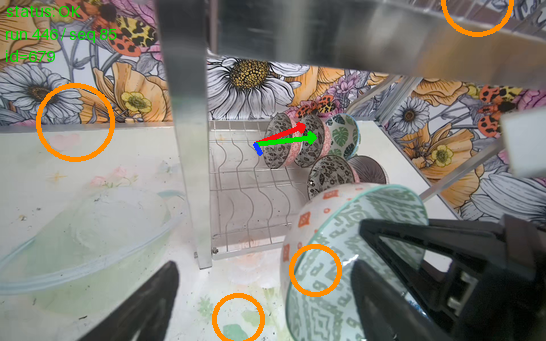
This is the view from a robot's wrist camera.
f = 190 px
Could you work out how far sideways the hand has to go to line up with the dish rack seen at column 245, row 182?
It comes to 3.9 cm left.
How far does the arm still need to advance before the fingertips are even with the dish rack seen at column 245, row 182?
Roughly 28.0 cm ahead of the tips.
